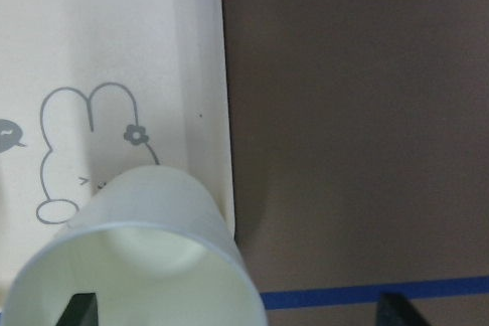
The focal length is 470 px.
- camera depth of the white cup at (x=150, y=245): 219 mm.
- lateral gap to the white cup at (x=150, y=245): Left by 39 mm.
